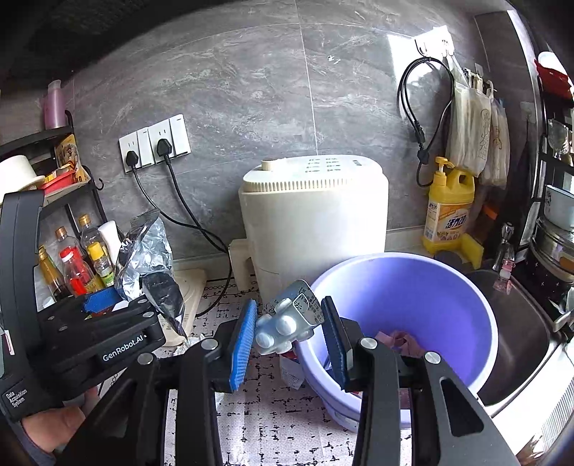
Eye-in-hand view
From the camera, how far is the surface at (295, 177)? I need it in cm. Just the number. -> 24.1
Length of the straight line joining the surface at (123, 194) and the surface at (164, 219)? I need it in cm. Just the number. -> 13.3
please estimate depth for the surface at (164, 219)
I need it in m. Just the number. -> 0.465
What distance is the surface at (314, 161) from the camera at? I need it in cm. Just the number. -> 33.2
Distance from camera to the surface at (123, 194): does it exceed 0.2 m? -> yep
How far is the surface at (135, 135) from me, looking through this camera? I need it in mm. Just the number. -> 352
